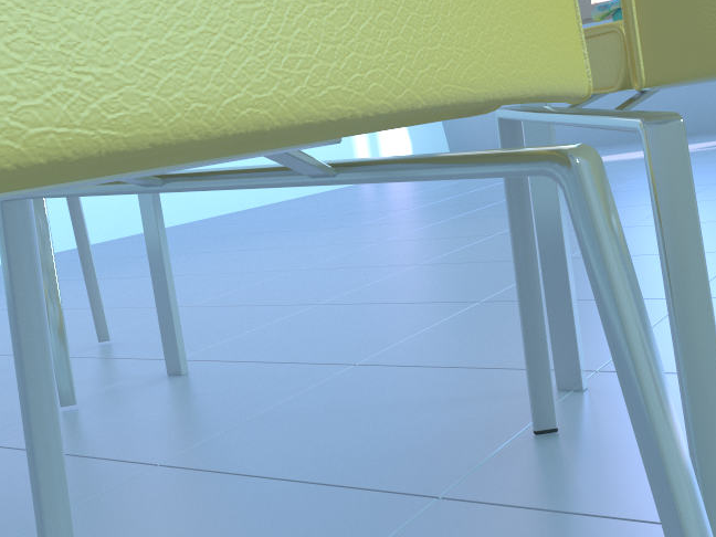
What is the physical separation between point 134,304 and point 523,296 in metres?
1.46

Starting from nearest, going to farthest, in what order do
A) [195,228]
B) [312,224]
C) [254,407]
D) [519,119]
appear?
[519,119]
[254,407]
[312,224]
[195,228]

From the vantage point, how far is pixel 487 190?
386cm

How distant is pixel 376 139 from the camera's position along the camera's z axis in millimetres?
5645

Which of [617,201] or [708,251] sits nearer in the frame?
[708,251]

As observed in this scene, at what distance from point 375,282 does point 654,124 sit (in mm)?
1531

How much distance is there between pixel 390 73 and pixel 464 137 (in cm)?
607

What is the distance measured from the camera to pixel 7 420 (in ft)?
4.47

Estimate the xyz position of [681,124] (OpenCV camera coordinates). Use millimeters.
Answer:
(182, -81, 550)

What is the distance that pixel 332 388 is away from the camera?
1.28 meters

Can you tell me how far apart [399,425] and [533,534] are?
0.33 meters

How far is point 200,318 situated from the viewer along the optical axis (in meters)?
1.94

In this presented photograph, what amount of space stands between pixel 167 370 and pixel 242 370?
0.12 metres

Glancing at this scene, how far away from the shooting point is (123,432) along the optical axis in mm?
1221

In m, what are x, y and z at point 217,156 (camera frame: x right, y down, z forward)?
(-0.04, -0.03, 0.25)

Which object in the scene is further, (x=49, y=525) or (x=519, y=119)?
(x=519, y=119)

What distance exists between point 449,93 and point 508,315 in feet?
4.39

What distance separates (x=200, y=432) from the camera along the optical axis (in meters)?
1.17

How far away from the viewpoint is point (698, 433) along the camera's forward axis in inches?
21.5

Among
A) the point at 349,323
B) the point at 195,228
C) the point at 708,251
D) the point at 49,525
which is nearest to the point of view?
the point at 49,525

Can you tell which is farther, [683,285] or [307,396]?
[307,396]

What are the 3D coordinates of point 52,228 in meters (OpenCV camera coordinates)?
(-1.23, -0.16, 3.91)

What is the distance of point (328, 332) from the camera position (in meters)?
1.64
